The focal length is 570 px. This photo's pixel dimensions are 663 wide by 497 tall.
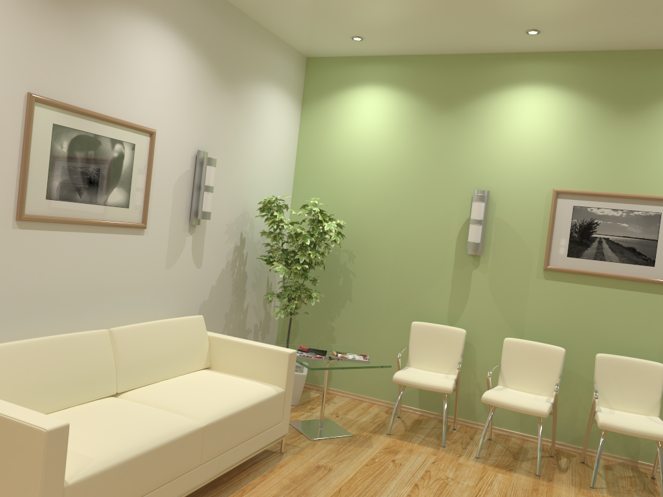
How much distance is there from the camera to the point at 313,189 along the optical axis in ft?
19.2

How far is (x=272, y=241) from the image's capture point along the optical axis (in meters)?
5.03

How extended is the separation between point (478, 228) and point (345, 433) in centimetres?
208

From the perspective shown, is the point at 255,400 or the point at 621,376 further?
the point at 621,376

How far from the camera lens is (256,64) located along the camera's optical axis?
16.6 ft

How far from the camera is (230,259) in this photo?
16.6 feet

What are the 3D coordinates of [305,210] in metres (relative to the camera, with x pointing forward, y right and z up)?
(5.14, -0.23, 0.34)

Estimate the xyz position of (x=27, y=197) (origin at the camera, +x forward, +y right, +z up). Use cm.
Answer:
(318, -168, 28)

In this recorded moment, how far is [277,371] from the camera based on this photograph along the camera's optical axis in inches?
159

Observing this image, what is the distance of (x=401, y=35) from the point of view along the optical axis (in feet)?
16.3

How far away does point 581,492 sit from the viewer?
399cm

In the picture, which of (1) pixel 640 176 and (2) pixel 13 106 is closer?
(2) pixel 13 106

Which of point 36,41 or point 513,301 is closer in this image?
point 36,41

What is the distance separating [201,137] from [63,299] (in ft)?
5.46

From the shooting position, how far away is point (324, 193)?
5785mm

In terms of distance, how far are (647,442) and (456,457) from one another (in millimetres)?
1581

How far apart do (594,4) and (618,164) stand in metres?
1.36

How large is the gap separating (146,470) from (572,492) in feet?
9.49

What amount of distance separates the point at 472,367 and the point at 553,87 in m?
2.55

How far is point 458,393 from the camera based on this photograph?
191 inches

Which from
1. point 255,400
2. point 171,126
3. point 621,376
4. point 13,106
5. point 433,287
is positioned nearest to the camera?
point 13,106

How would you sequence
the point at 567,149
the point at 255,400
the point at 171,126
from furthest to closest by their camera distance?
the point at 567,149, the point at 171,126, the point at 255,400

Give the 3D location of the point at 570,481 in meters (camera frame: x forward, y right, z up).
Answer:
(4.16, 1.73, -1.69)
